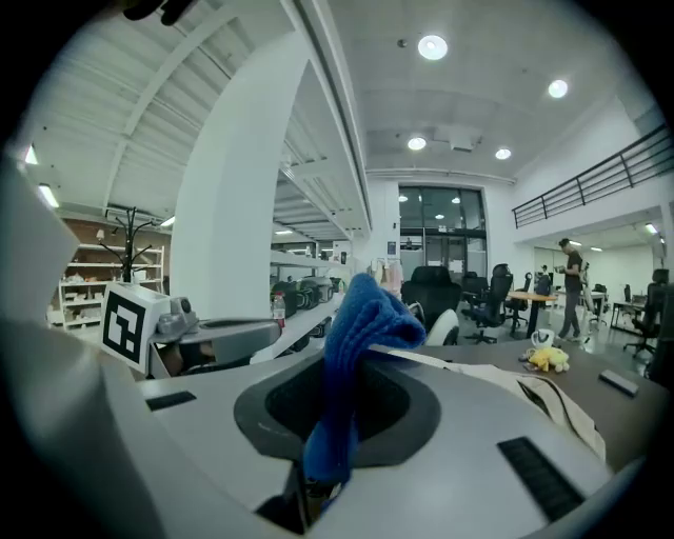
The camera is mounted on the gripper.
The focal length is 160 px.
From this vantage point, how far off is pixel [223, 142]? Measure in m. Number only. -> 0.264
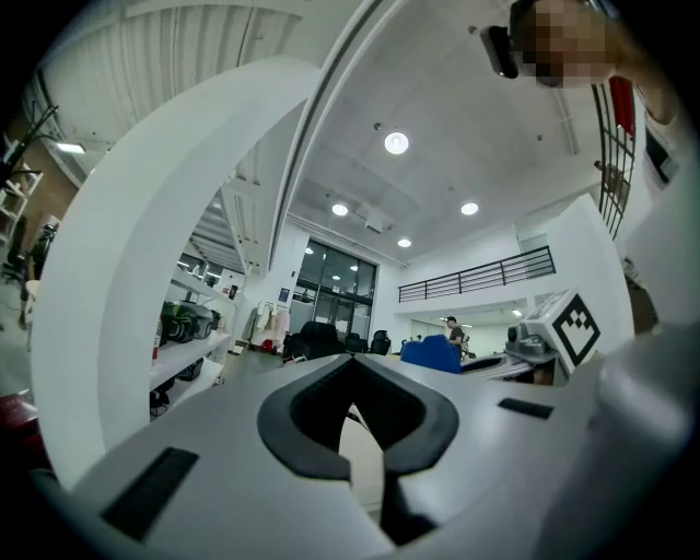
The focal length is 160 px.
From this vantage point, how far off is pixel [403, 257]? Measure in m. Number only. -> 8.161
